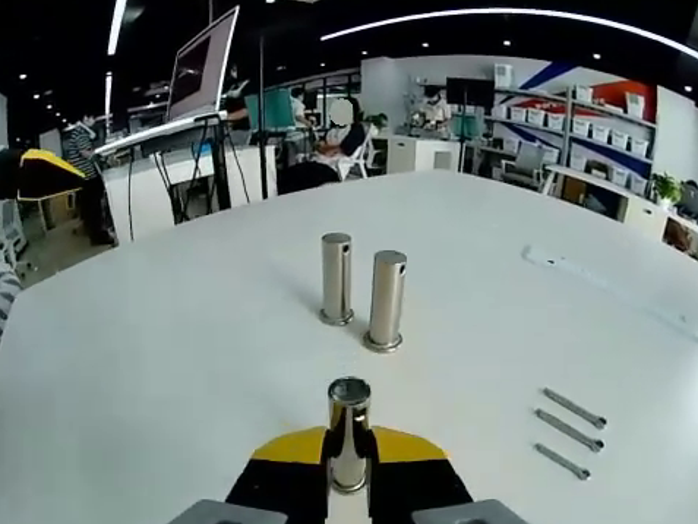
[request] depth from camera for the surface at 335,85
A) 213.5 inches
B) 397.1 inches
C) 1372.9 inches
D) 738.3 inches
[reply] A) 213.5 inches
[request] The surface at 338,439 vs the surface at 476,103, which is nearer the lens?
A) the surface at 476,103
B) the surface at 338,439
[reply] B) the surface at 338,439
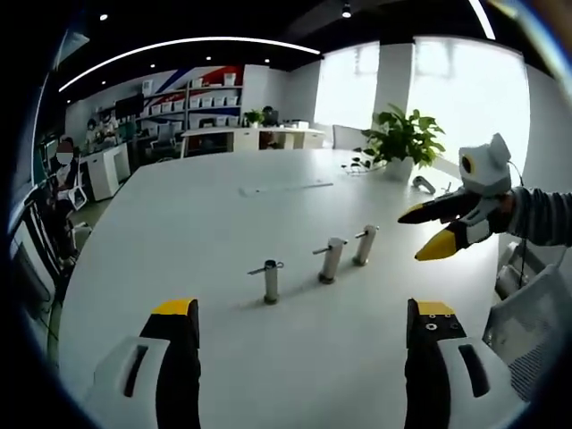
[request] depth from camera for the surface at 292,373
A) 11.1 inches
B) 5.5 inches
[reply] B) 5.5 inches
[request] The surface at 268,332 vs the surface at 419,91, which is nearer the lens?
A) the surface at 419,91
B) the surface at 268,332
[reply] B) the surface at 268,332
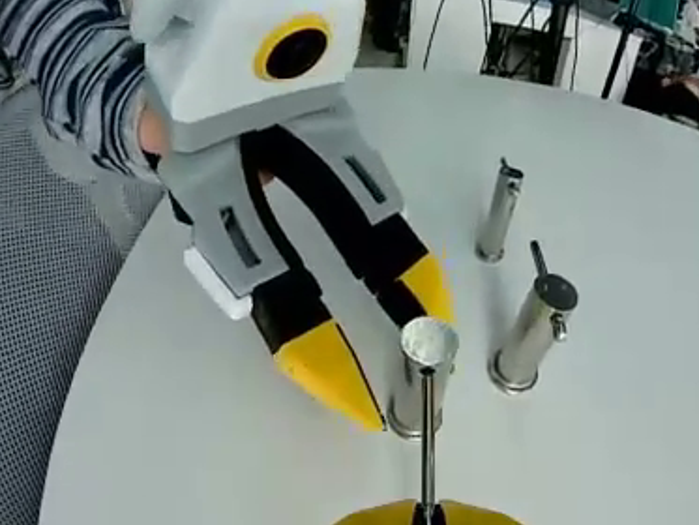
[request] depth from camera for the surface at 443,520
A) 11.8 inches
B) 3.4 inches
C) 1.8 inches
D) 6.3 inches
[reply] B) 3.4 inches
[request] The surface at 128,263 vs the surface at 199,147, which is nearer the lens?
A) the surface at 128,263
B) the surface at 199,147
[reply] B) the surface at 199,147
